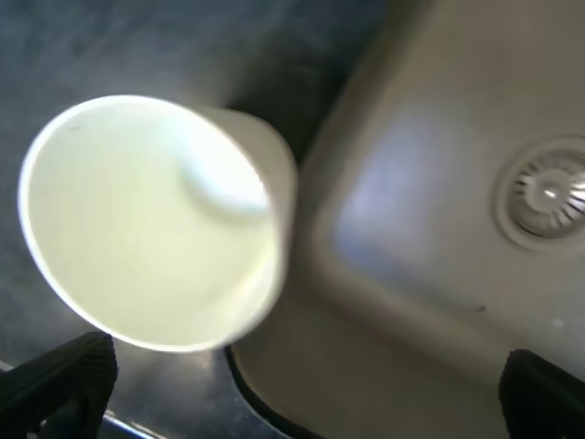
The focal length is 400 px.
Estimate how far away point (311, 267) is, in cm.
20.4
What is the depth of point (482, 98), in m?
0.17
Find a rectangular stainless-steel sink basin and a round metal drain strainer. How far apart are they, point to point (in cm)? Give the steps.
Rectangular stainless-steel sink basin: at (497, 237), depth ≈ 18.8 cm
Round metal drain strainer: at (566, 183), depth ≈ 17.8 cm
Offset in the image plane ≈ 3.6 cm
Depth offset = 18.8 - 17.8 = 1.0 cm
Straight-line distance = sqrt(offset in the image plane^2 + depth offset^2) = sqrt(3.6^2 + 1.0^2) = 3.7 cm
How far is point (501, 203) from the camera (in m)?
0.18
